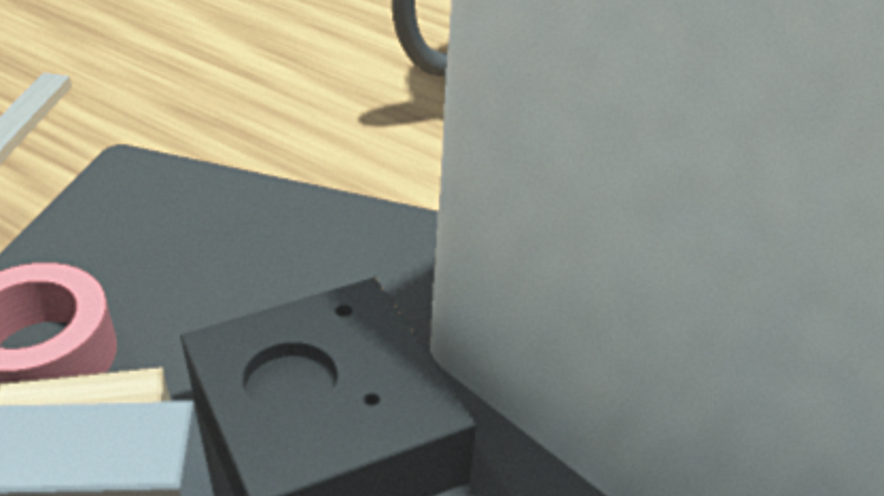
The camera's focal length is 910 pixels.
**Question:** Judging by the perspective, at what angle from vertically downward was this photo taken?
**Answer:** 51 degrees

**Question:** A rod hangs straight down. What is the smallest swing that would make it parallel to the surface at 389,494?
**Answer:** 0 degrees

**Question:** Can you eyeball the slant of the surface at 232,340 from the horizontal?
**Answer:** 0 degrees

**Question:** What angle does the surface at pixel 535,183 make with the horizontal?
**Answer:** 90 degrees

